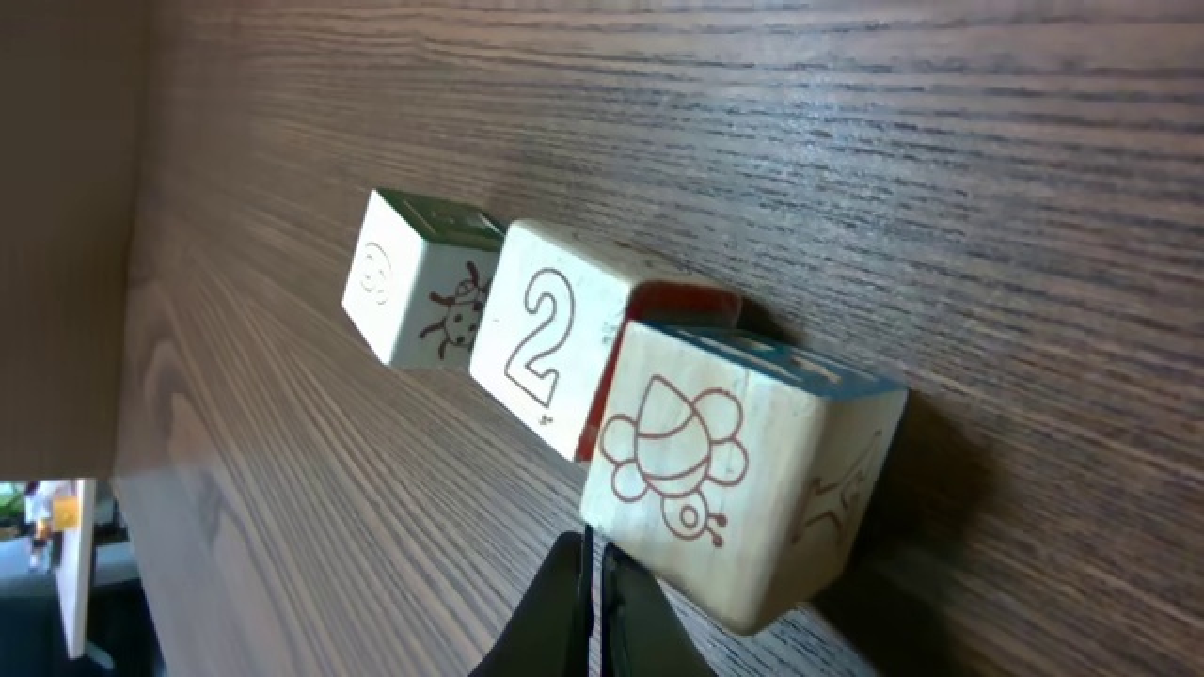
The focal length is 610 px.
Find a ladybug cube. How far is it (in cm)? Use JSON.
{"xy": [418, 283], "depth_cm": 12.4}
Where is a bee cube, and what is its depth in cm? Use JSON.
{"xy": [725, 461], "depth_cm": 7.1}
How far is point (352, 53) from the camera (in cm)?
21.5
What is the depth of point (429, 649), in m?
0.173
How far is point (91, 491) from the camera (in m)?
1.417
